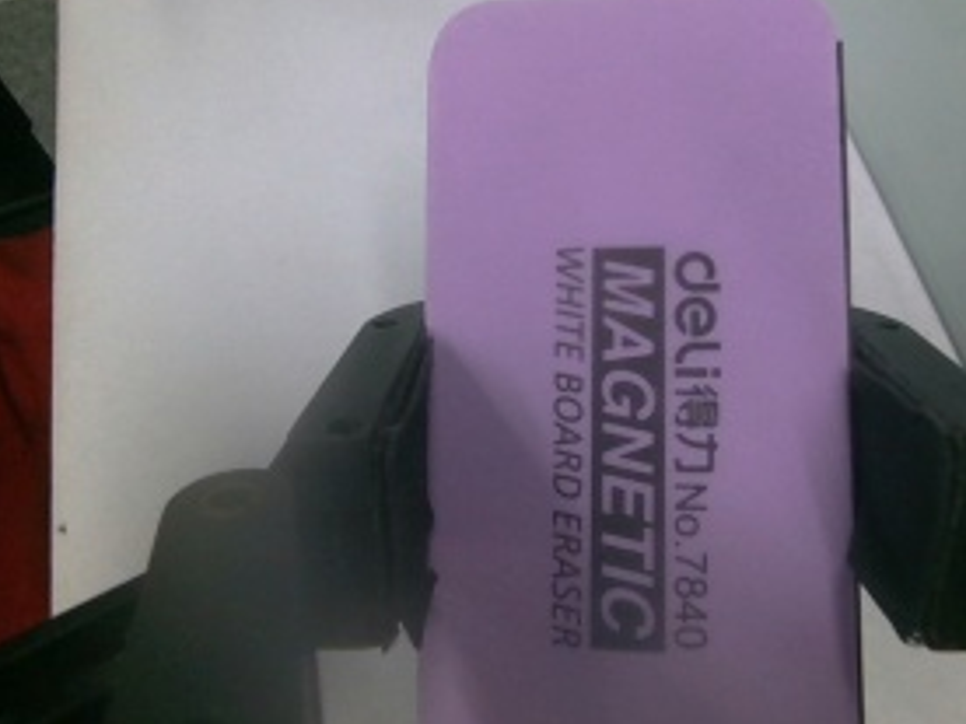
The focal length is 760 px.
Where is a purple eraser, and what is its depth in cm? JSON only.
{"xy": [645, 610], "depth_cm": 7.5}
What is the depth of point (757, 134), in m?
0.080
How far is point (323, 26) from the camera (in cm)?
20.4
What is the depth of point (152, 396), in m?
0.166
